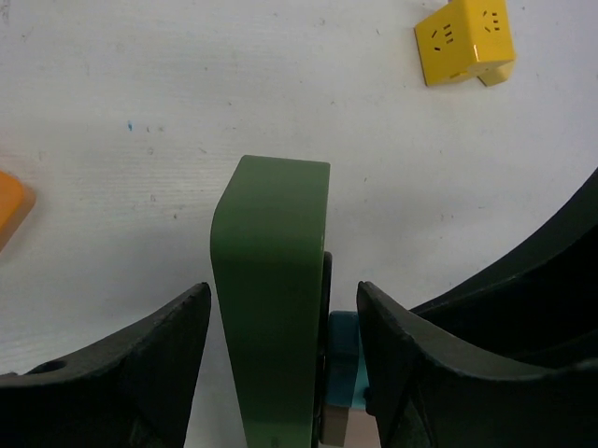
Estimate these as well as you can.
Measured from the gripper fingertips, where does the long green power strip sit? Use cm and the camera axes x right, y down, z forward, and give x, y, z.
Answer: (-0.1, -2.5, -5.8)
